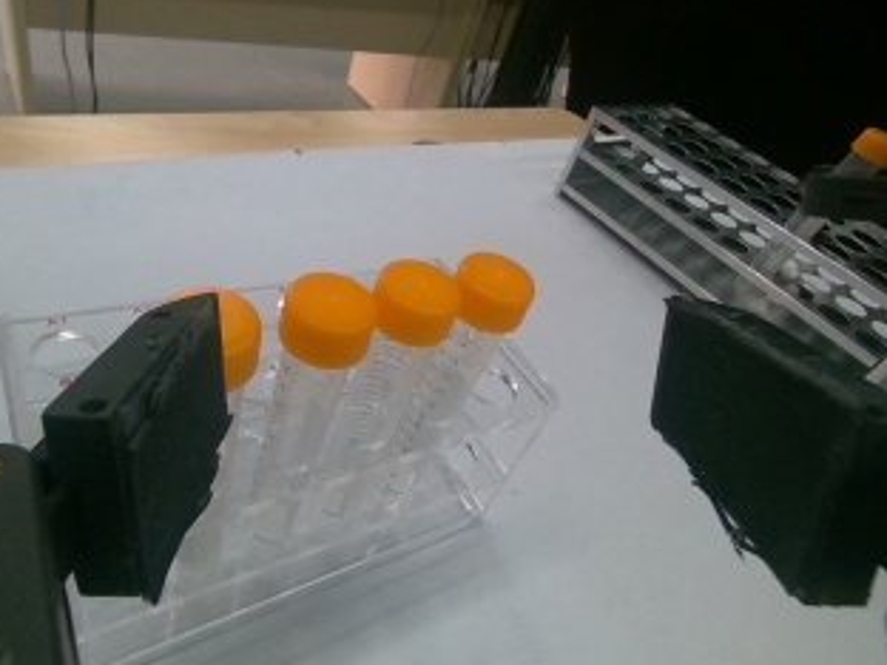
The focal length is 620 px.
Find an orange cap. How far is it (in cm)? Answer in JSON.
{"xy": [325, 328], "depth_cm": 12.9}
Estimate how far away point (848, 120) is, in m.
0.938
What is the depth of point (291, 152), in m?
0.433
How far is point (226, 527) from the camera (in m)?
0.168
